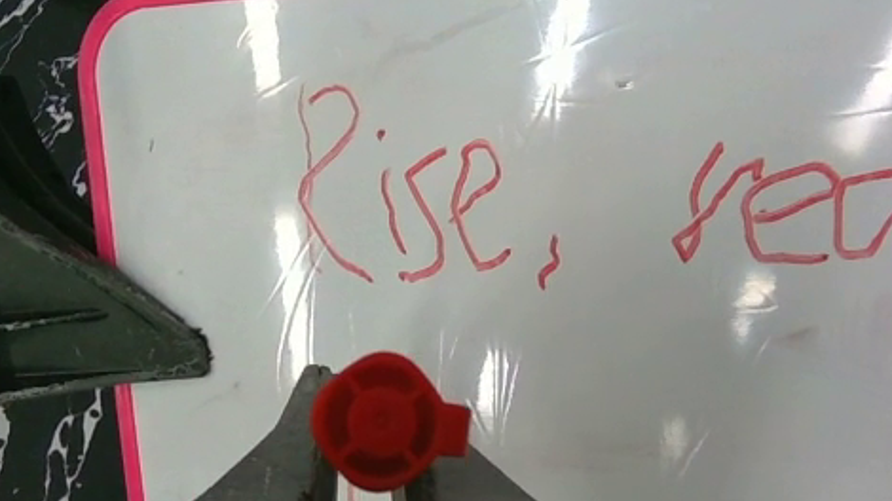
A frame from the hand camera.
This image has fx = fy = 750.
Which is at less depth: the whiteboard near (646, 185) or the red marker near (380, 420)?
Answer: the red marker
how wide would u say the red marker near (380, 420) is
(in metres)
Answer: about 0.015m
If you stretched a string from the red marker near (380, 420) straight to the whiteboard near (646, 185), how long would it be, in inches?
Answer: about 5.2in
